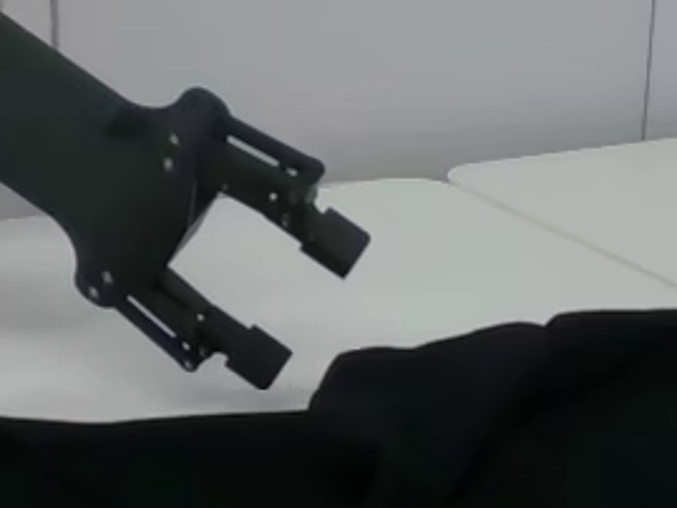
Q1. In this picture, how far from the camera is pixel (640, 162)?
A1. 94.2 centimeters

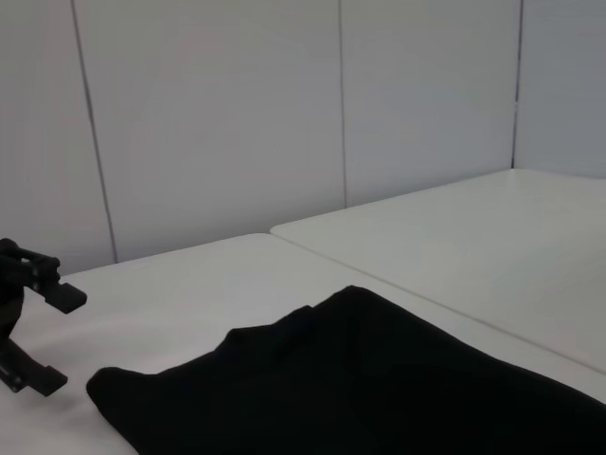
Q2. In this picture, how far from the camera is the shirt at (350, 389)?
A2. 42.8 centimeters

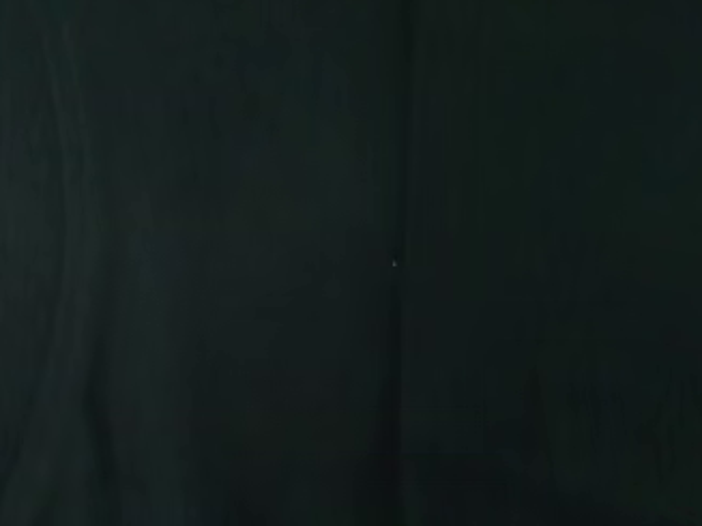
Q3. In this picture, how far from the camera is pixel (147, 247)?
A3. 20.5 centimeters

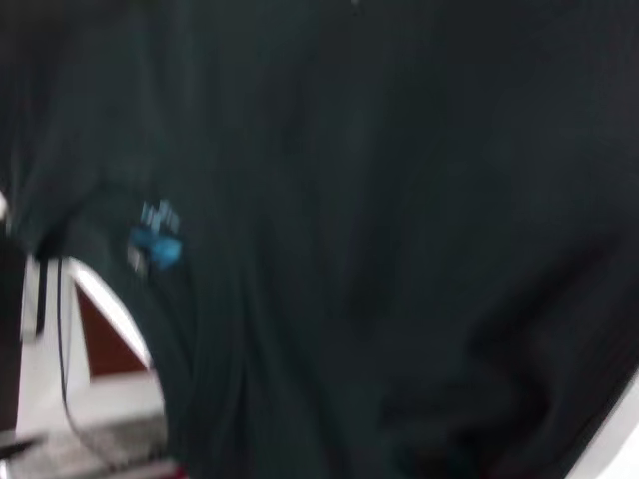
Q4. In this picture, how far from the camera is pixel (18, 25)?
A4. 43.2 centimeters

